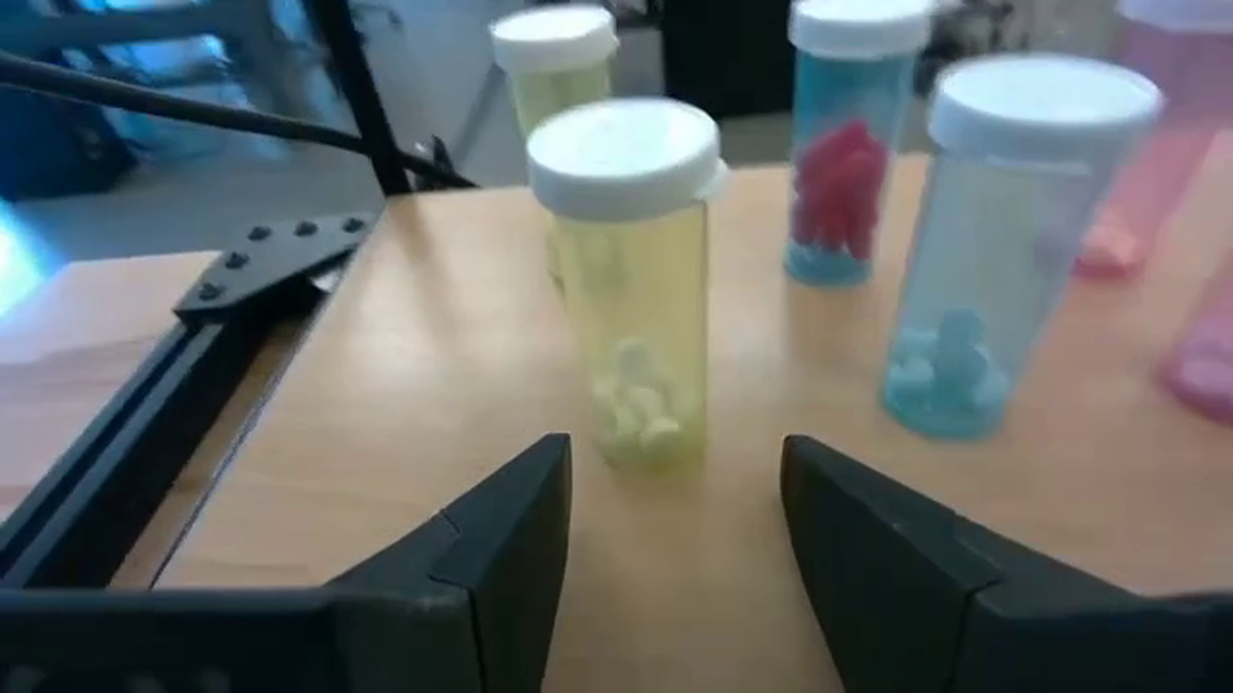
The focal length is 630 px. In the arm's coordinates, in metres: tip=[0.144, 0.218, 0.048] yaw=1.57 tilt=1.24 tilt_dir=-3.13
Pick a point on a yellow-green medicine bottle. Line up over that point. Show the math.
Yellow-green medicine bottle: pixel (627, 164)
Where the gripper would land: (679, 461)
Error right in the picture ≈ -0.008 m
Error up in the picture ≈ 0.003 m
Picture right, in the arm's axes = (cos(yaw), sin(yaw)) = (cos(1.57), sin(1.57)) = (0.001, 1.000)
Picture up, in the arm's axes = (-sin(yaw), cos(yaw)) = (-1.000, 0.001)
Move = error right * picture right + error up * picture up = -0.008 * (0.001, 1.000) + 0.003 * (-1.000, 0.001) = (-0.003, -0.008) m
New position = tip + move = (0.144, 0.218) + (-0.003, -0.008) = (0.141, 0.210) m
Length of the move = sqrt((-0.003)^2 + (-0.008)^2) = 0.009 m
Lined up already (within 0.02 m)? 0.009 < 0.02, so yes
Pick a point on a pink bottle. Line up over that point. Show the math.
Pink bottle: pixel (1176, 49)
Where the gripper would land: (679, 461)
Error right in the picture ≈ 0.096 m
Error up in the picture ≈ 0.054 m
Picture right, in the arm's axes = (cos(yaw), sin(yaw)) = (cos(1.57), sin(1.57)) = (0.001, 1.000)
Picture up, in the arm's axes = (-sin(yaw), cos(yaw)) = (-1.000, 0.001)
Move = error right * picture right + error up * picture up = 0.096 * (0.001, 1.000) + 0.054 * (-1.000, 0.001) = (-0.054, 0.096) m
New position = tip + move = (0.144, 0.218) + (-0.054, 0.096) = (0.090, 0.314) m
Length of the move = sqrt((-0.054)^2 + 0.096^2) = 0.110 m
Lined up already (within 0.02 m)? 0.110 >= 0.02, so no
